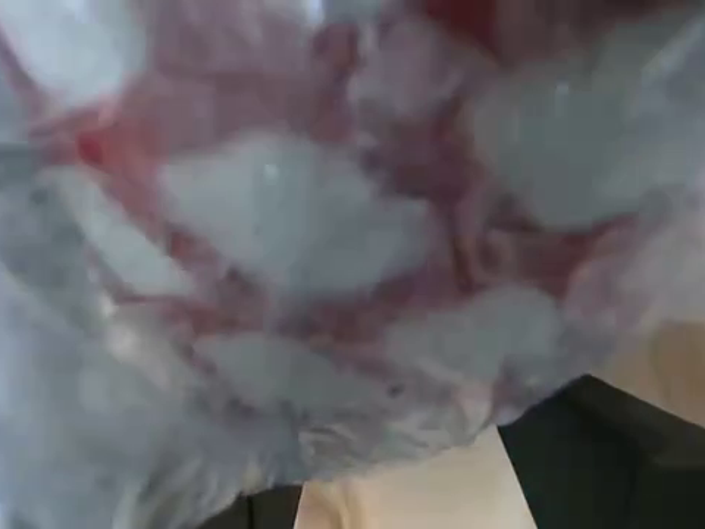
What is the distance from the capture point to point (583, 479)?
0.069 metres

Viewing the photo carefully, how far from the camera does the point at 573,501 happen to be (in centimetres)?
7.2

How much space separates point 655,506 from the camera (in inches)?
2.16

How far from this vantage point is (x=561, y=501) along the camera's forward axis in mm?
75

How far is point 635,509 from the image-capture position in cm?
5.8

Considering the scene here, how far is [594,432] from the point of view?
0.066 meters
